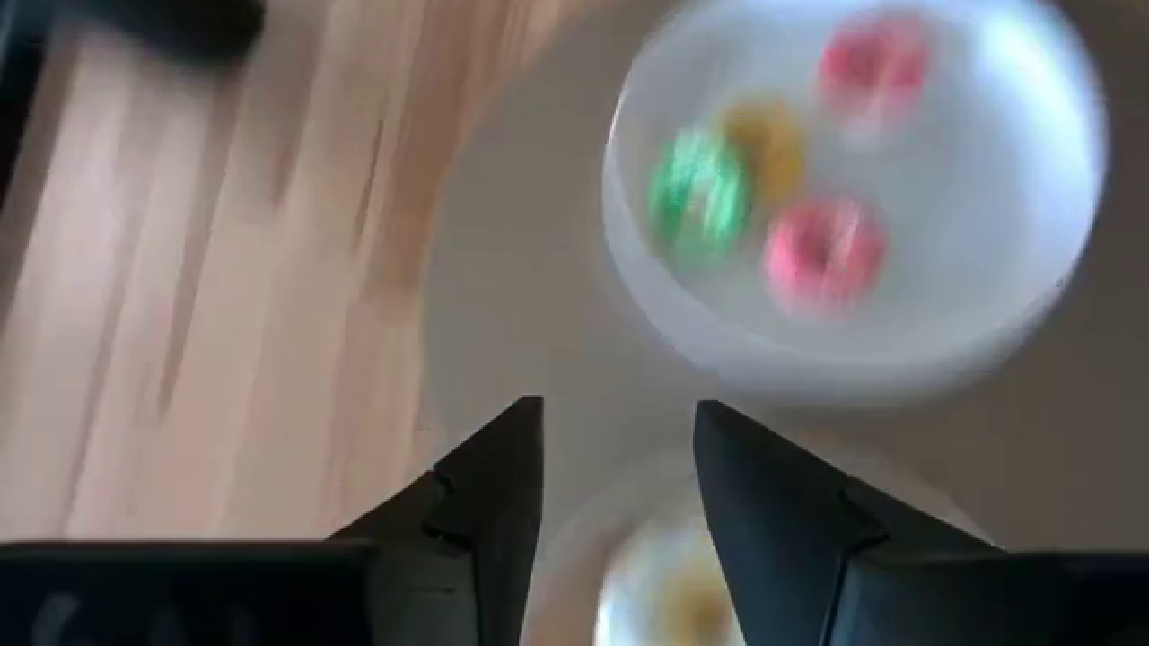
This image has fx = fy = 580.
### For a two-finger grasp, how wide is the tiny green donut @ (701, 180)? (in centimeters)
4.6 cm

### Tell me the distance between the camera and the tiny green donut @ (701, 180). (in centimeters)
27.3 cm

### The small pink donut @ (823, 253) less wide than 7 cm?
yes

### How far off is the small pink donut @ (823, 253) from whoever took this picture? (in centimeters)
25.2 cm

